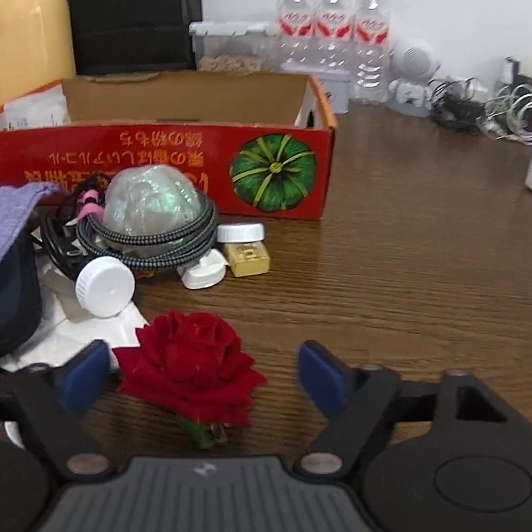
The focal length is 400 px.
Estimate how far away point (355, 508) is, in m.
0.046
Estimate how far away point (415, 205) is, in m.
0.310
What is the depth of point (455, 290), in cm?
21.8
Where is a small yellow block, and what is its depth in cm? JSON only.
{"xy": [248, 259], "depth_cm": 23.3}
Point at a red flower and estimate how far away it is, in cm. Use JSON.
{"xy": [189, 365], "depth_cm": 14.3}
